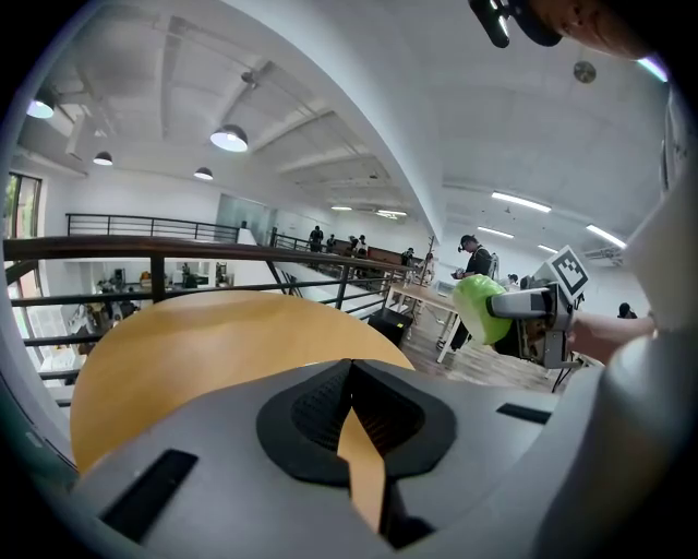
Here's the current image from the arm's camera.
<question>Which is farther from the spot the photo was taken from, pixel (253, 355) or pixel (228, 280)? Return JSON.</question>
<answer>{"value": "pixel (228, 280)"}</answer>
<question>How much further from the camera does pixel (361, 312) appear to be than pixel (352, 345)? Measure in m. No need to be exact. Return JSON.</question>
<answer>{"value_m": 1.6}</answer>
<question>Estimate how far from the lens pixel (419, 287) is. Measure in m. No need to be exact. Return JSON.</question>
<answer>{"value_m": 2.6}</answer>
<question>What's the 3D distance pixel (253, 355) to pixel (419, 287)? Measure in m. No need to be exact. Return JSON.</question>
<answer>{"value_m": 2.6}</answer>
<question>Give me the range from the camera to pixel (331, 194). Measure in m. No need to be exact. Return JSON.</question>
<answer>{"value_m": 6.9}</answer>
